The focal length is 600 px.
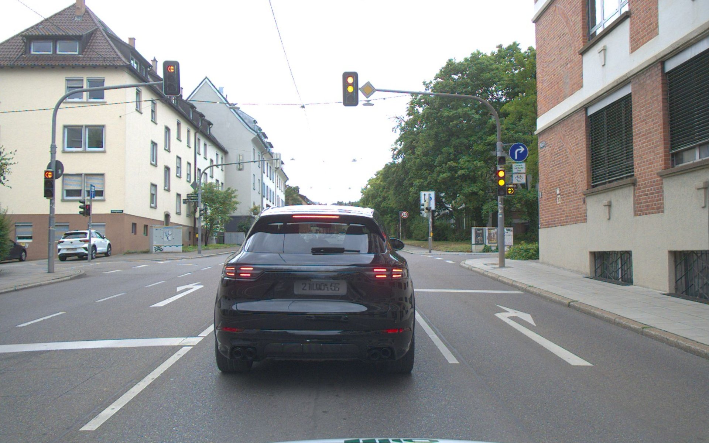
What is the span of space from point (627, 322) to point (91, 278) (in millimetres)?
15704

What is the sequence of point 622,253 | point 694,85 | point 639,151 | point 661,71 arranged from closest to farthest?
point 694,85 < point 661,71 < point 639,151 < point 622,253

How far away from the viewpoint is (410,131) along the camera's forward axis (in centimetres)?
4712

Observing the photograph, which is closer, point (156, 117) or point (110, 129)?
point (110, 129)

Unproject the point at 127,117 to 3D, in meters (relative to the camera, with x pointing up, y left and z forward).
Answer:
(5.98, 14.54, 37.27)

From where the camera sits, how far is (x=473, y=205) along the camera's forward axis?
41066 millimetres

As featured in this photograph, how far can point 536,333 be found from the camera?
8.38 metres

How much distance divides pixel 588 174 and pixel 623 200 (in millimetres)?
2191

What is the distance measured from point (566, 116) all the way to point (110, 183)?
95.1 ft

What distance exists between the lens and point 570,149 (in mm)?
17316

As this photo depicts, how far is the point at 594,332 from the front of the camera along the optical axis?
8785 millimetres

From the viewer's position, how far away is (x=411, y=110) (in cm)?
4615

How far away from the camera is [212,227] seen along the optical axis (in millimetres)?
53041

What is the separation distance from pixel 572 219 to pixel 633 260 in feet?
11.7

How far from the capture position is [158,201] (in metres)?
43.5

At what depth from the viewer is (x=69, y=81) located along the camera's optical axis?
37170 millimetres

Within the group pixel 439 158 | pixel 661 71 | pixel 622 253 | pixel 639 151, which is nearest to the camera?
pixel 661 71

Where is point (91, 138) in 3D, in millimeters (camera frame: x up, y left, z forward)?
(5141, 18211, 40376)

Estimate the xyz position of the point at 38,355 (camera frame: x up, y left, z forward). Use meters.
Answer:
(-1.58, 3.86, 7.16)

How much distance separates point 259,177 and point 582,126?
60839 mm

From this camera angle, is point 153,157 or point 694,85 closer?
point 694,85

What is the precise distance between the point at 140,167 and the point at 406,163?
2383cm

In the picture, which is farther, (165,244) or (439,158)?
(439,158)
